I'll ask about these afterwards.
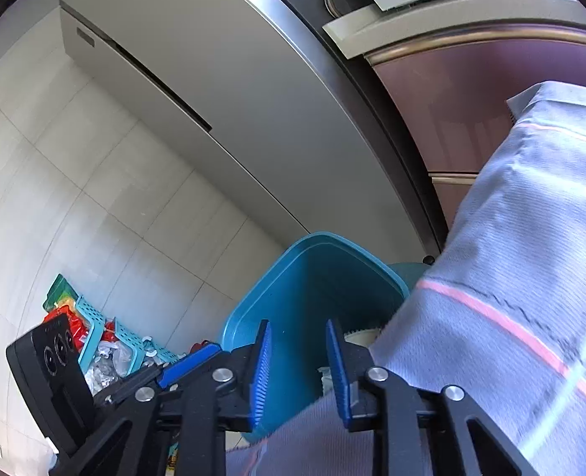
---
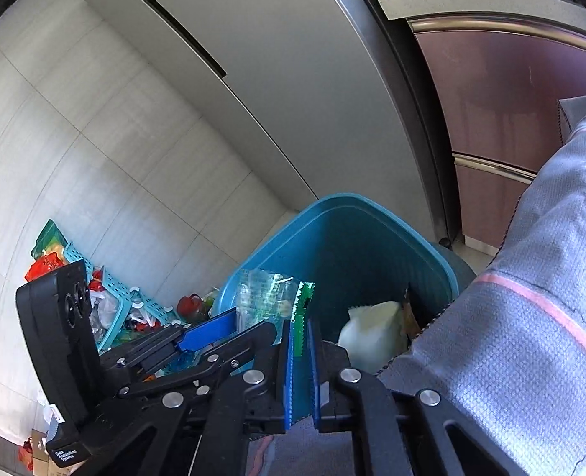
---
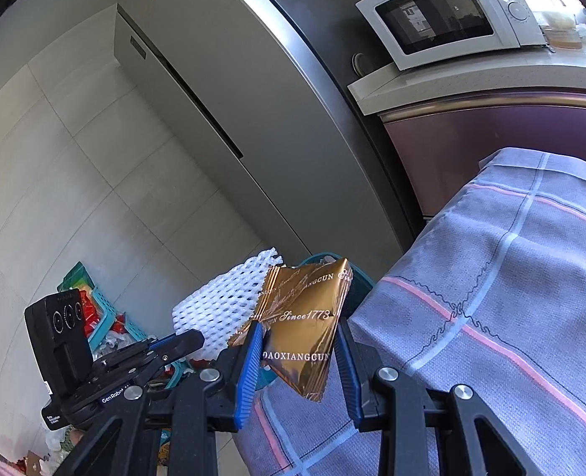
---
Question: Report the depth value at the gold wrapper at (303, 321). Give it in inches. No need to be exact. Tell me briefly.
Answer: Somewhere near 4 in.

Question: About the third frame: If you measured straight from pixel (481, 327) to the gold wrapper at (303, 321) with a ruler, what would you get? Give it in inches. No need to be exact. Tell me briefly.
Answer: Just about 5 in.

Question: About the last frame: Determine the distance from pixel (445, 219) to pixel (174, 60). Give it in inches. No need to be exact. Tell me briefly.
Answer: approx 37 in

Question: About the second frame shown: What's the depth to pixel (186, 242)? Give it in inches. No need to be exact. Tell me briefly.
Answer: 48 in or so.

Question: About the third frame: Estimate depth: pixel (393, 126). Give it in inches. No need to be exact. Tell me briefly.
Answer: Close to 21 in.

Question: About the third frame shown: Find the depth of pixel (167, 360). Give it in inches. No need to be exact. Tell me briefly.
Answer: Estimated at 7 in.

